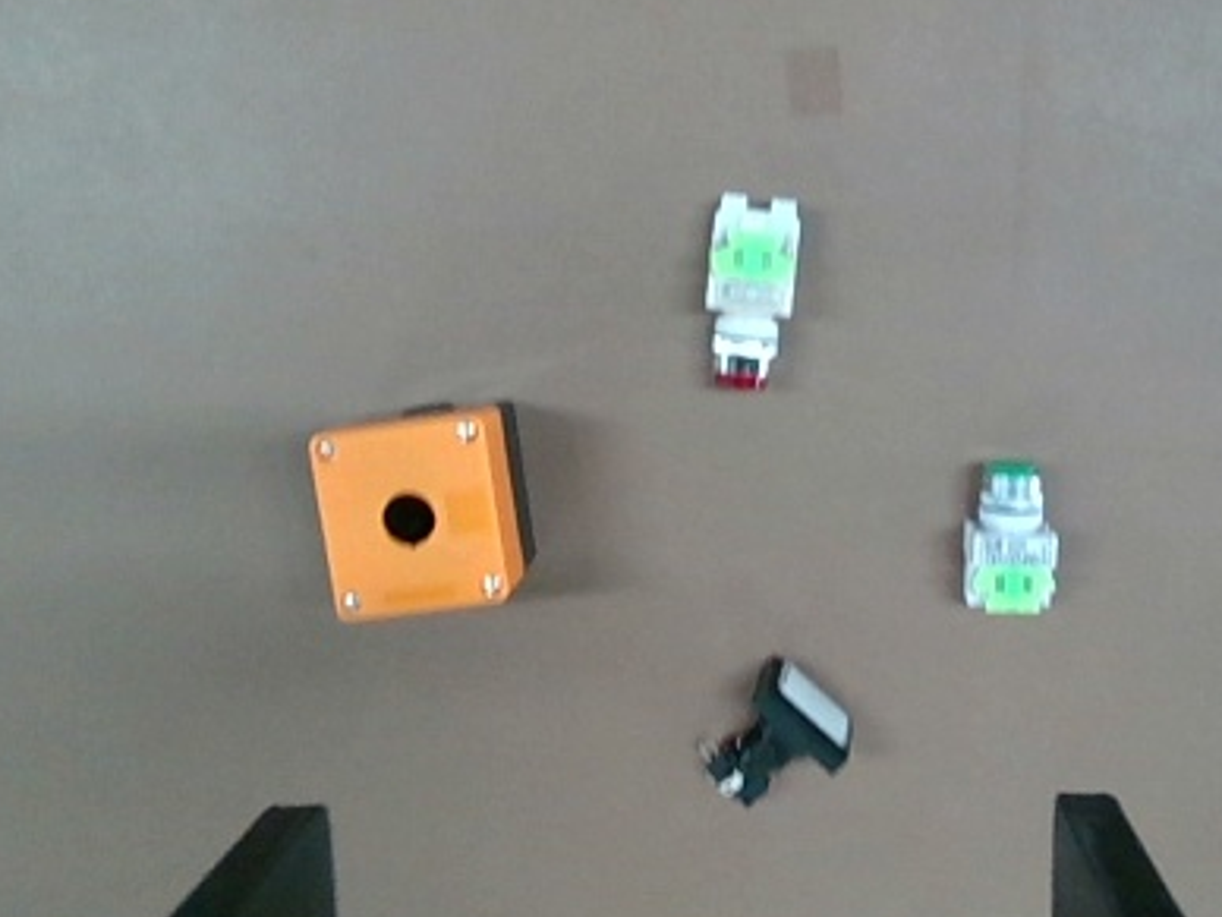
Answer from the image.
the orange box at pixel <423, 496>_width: 8.2 cm
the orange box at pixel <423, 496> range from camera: 48.9 cm
